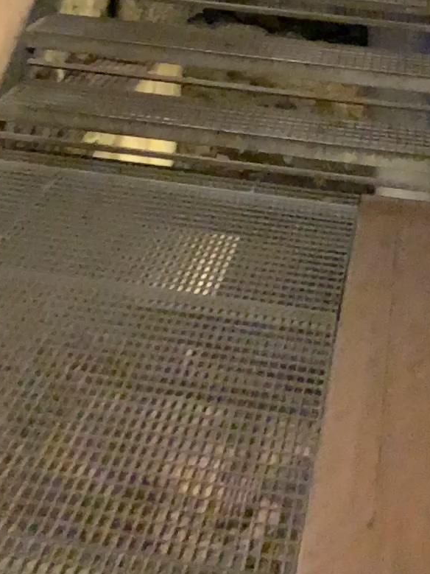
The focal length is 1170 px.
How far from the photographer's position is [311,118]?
373 centimetres

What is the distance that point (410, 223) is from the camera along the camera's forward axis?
136 inches

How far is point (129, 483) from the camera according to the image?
7.45 ft

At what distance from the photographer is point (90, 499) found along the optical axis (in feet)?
7.27

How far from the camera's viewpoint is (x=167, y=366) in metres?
2.65

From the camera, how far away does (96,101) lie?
386cm

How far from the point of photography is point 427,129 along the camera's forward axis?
3671 millimetres

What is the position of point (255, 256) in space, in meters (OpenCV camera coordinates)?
(0.11, -0.08, 3.19)

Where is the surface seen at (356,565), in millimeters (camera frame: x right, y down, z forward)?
(241, 469, 2074)

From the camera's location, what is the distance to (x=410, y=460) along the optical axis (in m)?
2.36

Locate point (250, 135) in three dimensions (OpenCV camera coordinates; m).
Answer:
(0.11, -0.48, 3.67)

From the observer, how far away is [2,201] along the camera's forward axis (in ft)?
11.2
